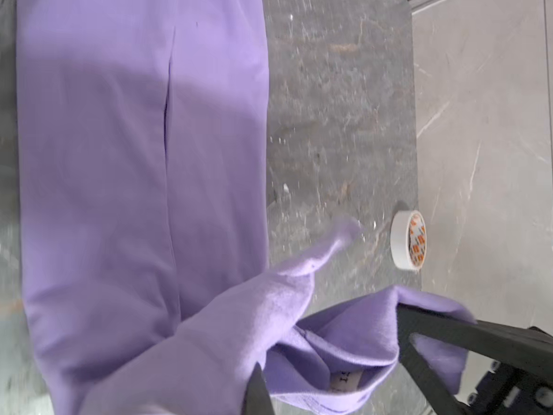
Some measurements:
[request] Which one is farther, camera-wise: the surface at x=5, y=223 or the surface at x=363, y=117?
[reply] The surface at x=363, y=117
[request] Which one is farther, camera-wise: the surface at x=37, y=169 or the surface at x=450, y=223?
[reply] The surface at x=450, y=223
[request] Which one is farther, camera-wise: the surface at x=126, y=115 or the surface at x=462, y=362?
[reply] The surface at x=126, y=115
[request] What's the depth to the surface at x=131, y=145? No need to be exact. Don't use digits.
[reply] Twenty centimetres
